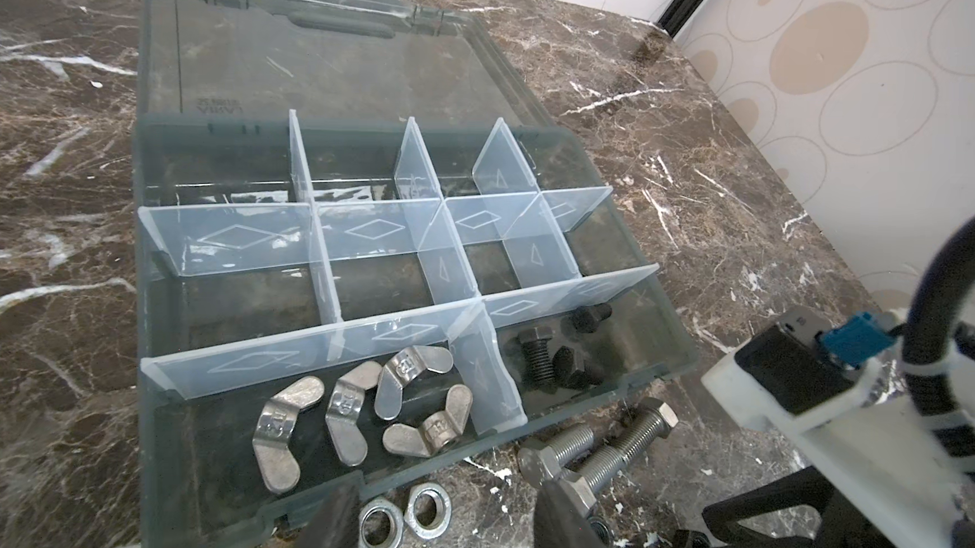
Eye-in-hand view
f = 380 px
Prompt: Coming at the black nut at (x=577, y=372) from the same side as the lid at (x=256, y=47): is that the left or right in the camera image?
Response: left

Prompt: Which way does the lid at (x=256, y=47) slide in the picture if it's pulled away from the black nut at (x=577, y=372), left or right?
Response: left

